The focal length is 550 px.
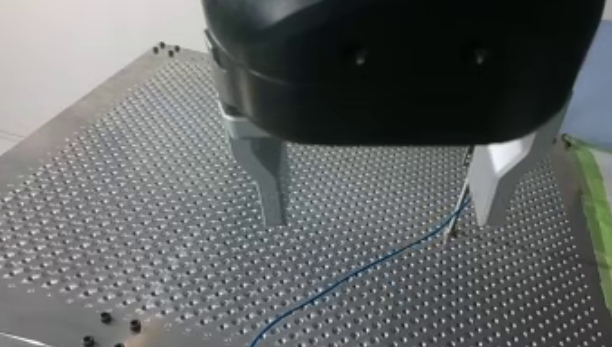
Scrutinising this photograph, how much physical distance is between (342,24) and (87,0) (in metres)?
1.737

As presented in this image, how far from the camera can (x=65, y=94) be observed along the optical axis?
1844 millimetres

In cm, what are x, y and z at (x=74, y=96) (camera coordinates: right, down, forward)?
(-74.3, -24.6, 183.9)

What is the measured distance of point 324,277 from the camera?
62.0 cm

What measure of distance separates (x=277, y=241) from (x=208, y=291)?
0.375ft

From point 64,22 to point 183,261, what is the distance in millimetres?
1338

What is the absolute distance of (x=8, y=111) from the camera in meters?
1.943

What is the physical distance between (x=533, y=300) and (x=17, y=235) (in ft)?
1.926

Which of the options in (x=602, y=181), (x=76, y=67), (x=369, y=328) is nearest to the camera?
(x=369, y=328)

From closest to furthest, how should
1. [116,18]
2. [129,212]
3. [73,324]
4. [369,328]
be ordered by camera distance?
1. [73,324]
2. [369,328]
3. [129,212]
4. [116,18]

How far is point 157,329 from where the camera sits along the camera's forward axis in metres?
0.531

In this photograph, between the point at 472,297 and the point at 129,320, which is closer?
the point at 129,320

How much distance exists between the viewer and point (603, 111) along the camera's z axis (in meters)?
1.154

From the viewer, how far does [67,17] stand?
1679mm

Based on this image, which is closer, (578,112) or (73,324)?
(73,324)

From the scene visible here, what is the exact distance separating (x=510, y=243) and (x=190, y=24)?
1170 millimetres

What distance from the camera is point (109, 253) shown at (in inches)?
23.96

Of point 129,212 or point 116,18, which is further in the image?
point 116,18

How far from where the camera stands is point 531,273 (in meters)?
0.672

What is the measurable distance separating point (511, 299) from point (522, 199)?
231 millimetres

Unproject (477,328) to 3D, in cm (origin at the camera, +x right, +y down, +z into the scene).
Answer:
(18.7, 16.8, 58.3)

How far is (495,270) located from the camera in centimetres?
67.0

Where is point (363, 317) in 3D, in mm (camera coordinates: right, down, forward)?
(61, 153, 577)
